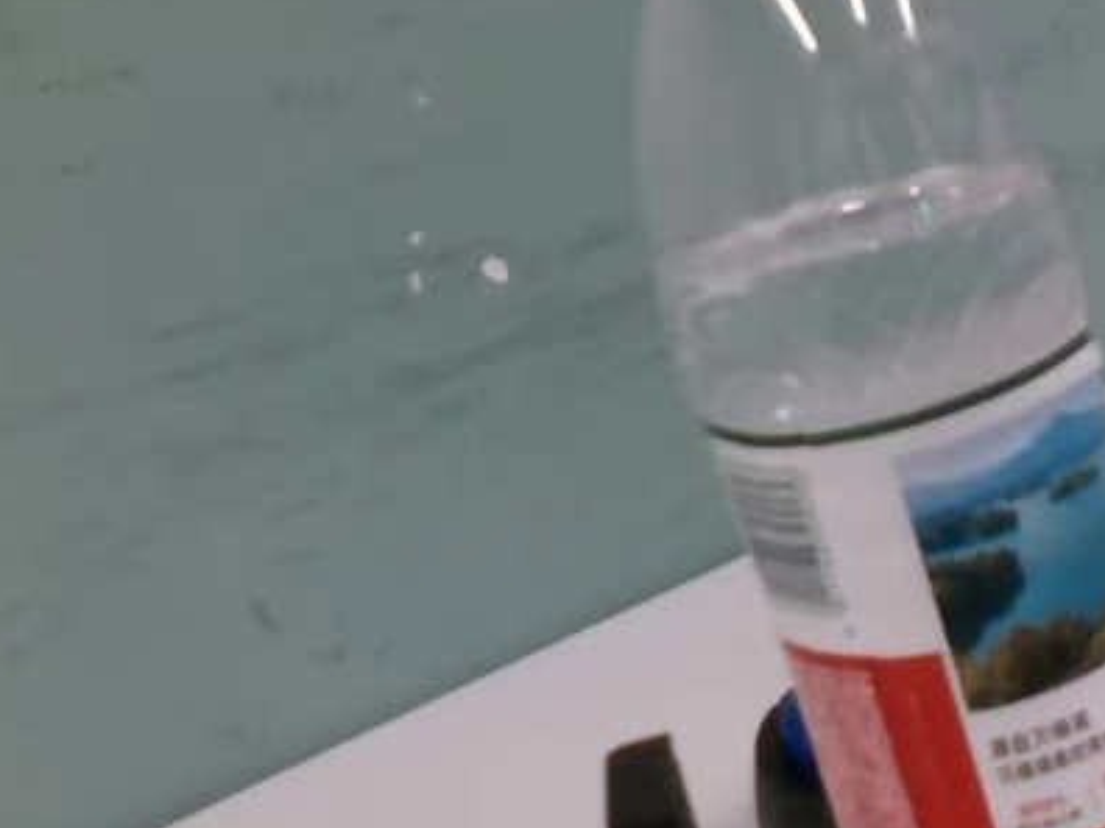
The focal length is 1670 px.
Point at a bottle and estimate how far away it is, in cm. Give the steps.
Location: (872, 296)
Edge pixels: (680, 361), (1068, 235)
Span in the image = sqrt((1068 - 680)^2 + (361 - 235)^2) = 408 px
Actual span ≈ 6.1 cm
Depth = focal length * actual span / span in the image = 1670 * 6.1 / 408 = 25.0 cm
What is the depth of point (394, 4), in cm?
51.7
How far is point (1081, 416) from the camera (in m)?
0.246
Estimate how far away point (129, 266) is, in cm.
49.3
